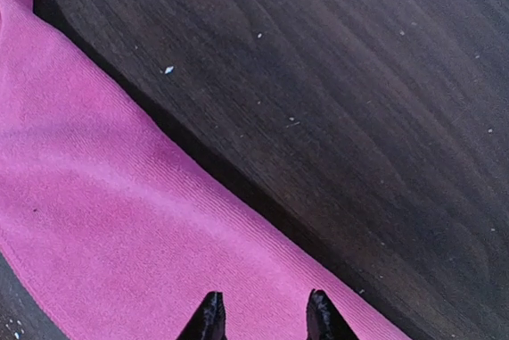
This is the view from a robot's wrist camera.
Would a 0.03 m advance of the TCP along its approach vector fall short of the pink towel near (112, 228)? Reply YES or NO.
YES.

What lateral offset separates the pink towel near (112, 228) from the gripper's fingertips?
Left: 0.084 m.

